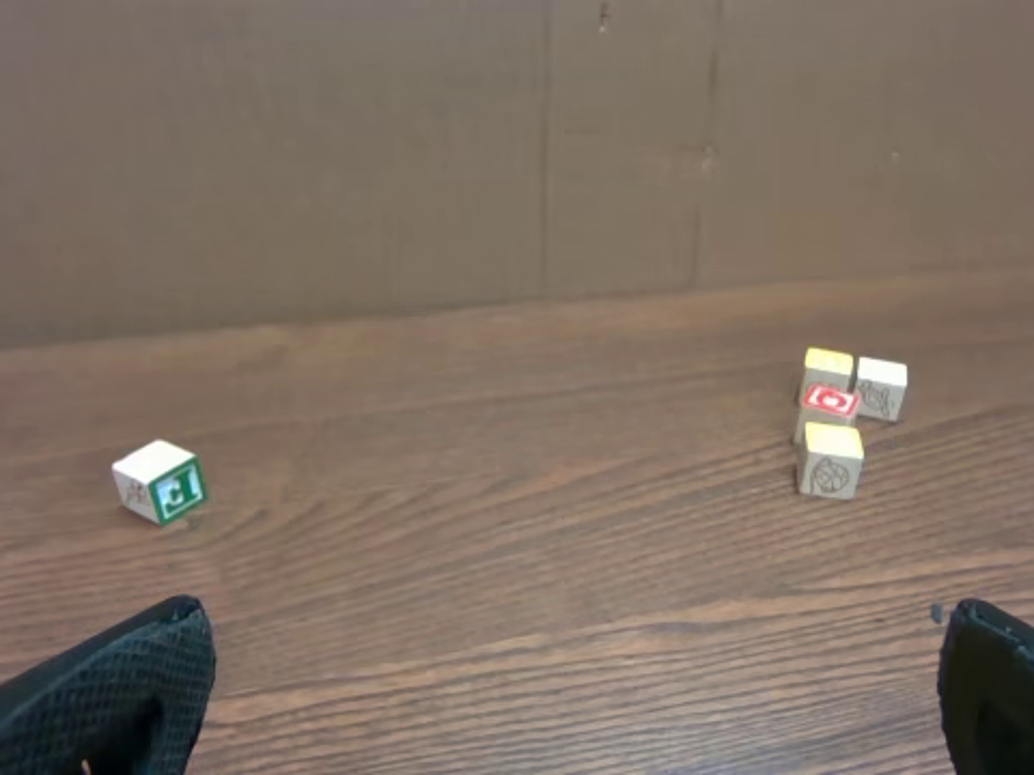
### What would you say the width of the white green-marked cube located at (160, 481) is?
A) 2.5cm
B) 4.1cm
B

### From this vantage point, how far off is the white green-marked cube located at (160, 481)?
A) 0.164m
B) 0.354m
B

